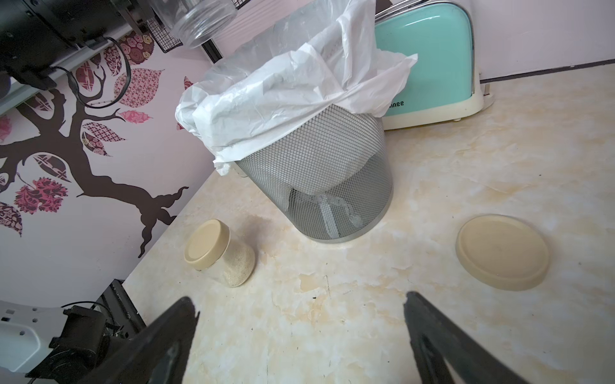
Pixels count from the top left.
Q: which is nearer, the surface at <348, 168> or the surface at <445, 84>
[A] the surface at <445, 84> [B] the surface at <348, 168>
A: B
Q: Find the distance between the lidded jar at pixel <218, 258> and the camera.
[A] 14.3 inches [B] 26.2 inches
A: A
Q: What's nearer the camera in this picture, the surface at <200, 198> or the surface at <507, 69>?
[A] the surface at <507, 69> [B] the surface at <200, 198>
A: A
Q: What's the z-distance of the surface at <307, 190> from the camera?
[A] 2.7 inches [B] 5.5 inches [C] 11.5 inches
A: C
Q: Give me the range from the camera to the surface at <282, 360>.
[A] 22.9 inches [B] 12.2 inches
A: B
